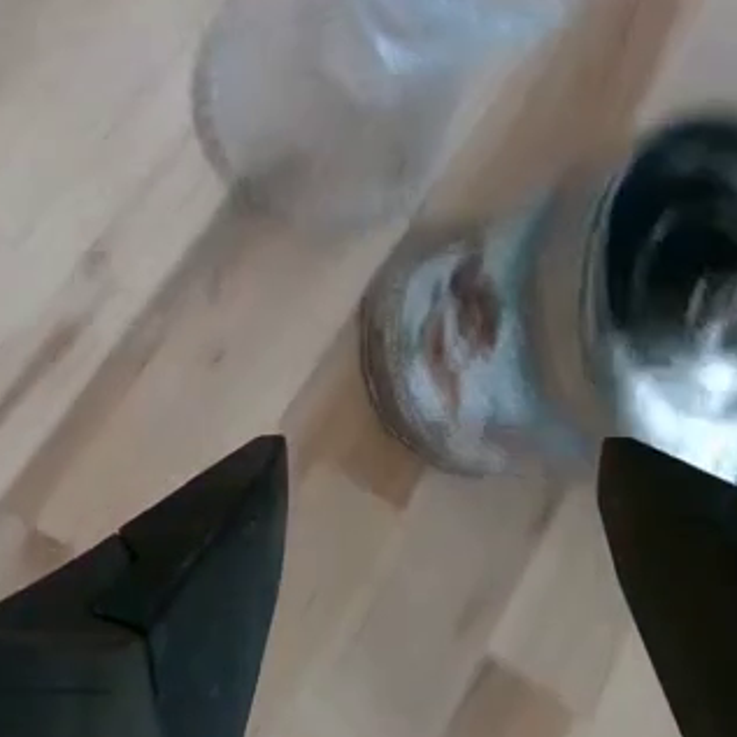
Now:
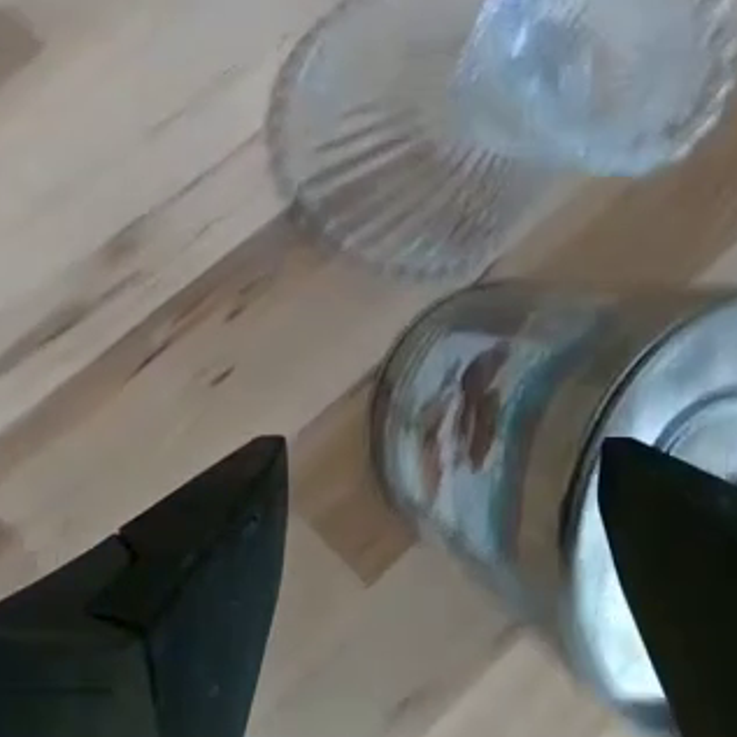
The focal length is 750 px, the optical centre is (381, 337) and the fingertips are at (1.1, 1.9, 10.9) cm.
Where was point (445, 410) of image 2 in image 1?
[443, 319]
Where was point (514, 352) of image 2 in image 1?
[489, 249]
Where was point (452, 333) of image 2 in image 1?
[421, 264]
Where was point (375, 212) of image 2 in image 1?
[314, 170]
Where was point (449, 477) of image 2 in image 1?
[468, 374]
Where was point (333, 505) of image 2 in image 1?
[352, 444]
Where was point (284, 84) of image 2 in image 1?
[202, 79]
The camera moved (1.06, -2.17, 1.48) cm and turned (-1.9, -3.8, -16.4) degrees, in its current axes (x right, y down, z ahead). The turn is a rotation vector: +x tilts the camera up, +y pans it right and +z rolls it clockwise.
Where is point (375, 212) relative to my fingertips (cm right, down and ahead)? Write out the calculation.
Same point in image 1: (314, 170)
Lens distortion: small
With the camera's turn undone = (314, 170) rotated by (1.9, 3.8, 16.4) degrees = (417, 139)
Parallax in y = 139 - 212 = -73 px
Pixels from centre = 139 - 337 = -198 px
Depth = (focal length × move down - pixels from centre × move ahead) / parallax = (750 × (-2.17) - (-198) × 1.48) / (-73) = (-1627.5 - (-293.04)) / (-73) = -1334.46 / (-73) = 18.3 cm
Right of the camera = (x - centre x) × depth / focal length = (375 - 381) × 18.3 / 750 = -0.1 cm
Down from the camera = (y - centre y) × depth / focal length = (212 - 337) × 18.3 / 750 = -3.0 cm
From the fingertips = (right, down, depth) - fingertips = (-0.1, -3.0, 18.3) - (1.1, 1.9, 10.9) = (-1.2, -4.9, 7.4) cm
Between the fingers? no
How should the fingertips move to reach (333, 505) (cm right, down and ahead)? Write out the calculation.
Same point in image 1: (352, 444)
Lens distortion: small
With the camera's turn undone = (352, 444) rotated by (1.9, 3.8, 16.4) degrees = (376, 414)
Parallax in y = 414 - 505 = -91 px
Pixels from centre = 414 - 337 = 77 px
Depth = (focal length × move down - pixels from centre × move ahead) / parallax = (750 × (-2.17) - 77 × 1.48) / (-91) = (-1627.5 - 113.96) / (-91) = -1741.46 / (-91) = 19.1 cm
Right of the camera = (x - centre x) × depth / focal length = (333 - 381) × 19.1 / 750 = -1.2 cm
Down from the camera = (y - centre y) × depth / focal length = (505 - 337) × 19.1 / 750 = 4.3 cm
From the fingertips = (right, down, depth) - fingertips = (-1.2, 4.3, 19.1) - (1.1, 1.9, 10.9) = (-2.3, 2.4, 8.2) cm
Between the fingers? no
